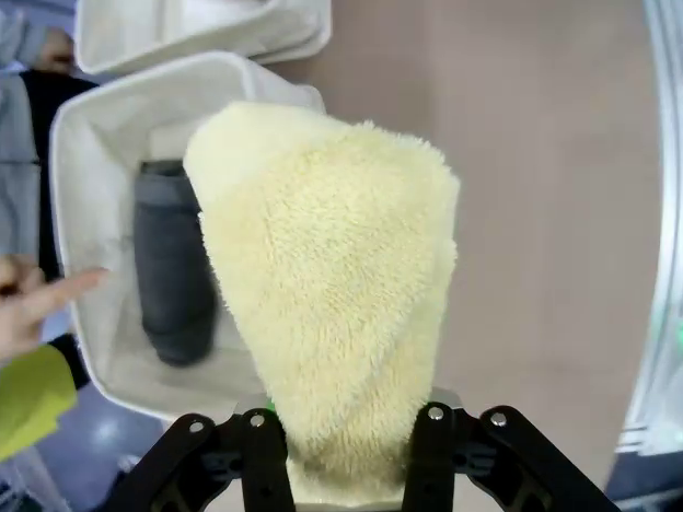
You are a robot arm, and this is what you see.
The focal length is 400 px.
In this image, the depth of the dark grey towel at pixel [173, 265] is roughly 0.35m.
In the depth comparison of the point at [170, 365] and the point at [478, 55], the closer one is the point at [478, 55].
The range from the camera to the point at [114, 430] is 1.64m.
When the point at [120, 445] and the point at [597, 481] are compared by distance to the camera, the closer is the point at [597, 481].
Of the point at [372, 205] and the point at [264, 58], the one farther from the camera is the point at [264, 58].
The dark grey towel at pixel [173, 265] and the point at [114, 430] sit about 1.84m from each other.
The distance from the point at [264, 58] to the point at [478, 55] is 0.20m.
